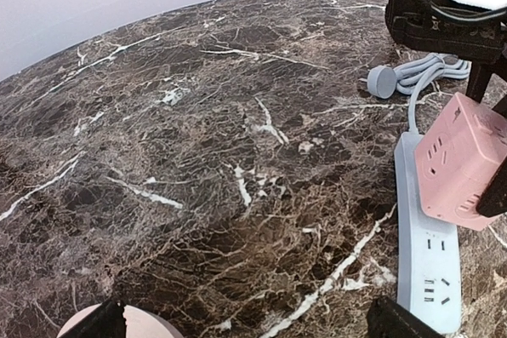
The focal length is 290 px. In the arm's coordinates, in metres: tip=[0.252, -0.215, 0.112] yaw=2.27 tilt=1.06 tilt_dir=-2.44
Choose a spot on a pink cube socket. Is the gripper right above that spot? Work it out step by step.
Pink cube socket: pixel (461, 152)
Where the gripper would land: (251, 336)
Error right in the image ≈ 0.120 m
Error up in the image ≈ 0.071 m
Image right, in the arm's axes = (cos(yaw), sin(yaw)) = (cos(2.27), sin(2.27)) = (-0.644, 0.765)
Image up, in the arm's axes = (-sin(yaw), cos(yaw)) = (-0.765, -0.644)
Move = error right × image right + error up × image up = 0.120 × (-0.644, 0.765) + 0.071 × (-0.765, -0.644) = (-0.132, 0.046) m
Target = tip + move = (0.252, -0.215) + (-0.132, 0.046) = (0.120, -0.169) m
Distance to move = √((-0.132)² + 0.046²) = 0.140 m
Lined up (within 0.02 m)? 0.140 ≥ 0.02, so no
